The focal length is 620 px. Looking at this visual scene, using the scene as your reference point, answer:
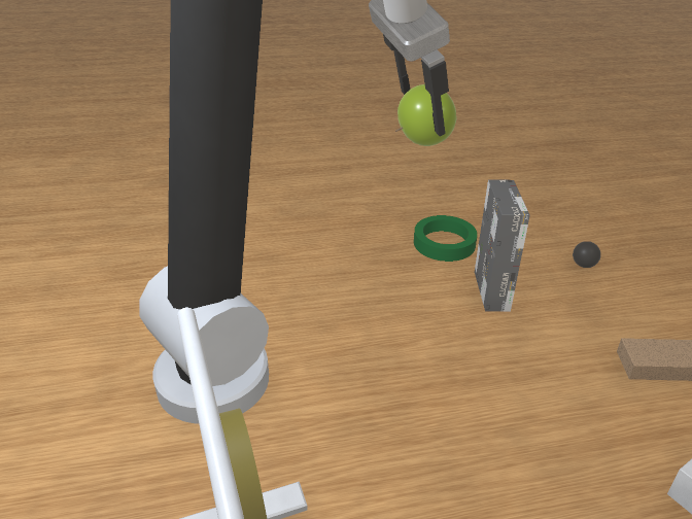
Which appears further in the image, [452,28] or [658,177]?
[452,28]

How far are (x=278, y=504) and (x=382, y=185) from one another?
2.319ft

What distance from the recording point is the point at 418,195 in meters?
1.174

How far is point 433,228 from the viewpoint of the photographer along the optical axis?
41.80 inches

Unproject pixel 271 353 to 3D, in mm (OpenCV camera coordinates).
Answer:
(-98, 124, 824)

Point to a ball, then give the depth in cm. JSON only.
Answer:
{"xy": [586, 254], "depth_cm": 95.6}

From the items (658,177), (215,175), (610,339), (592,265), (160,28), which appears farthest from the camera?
(160,28)

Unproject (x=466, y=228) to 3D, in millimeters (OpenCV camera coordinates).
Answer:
(203, -53, 1034)

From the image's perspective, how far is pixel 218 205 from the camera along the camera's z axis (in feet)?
2.018

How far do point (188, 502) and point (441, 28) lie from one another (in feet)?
1.840

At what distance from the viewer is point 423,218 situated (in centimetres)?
105.8

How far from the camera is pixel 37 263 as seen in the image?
3.250 ft

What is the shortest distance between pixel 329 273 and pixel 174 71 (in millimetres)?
465

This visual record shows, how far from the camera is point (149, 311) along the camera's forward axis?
0.706 meters

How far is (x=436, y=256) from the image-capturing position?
3.268ft

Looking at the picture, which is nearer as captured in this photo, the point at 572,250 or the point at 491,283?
the point at 491,283

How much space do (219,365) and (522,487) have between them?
0.354 m

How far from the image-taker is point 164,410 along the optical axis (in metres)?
0.746

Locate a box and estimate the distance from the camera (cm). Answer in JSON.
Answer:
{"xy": [666, 359], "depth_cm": 77.5}
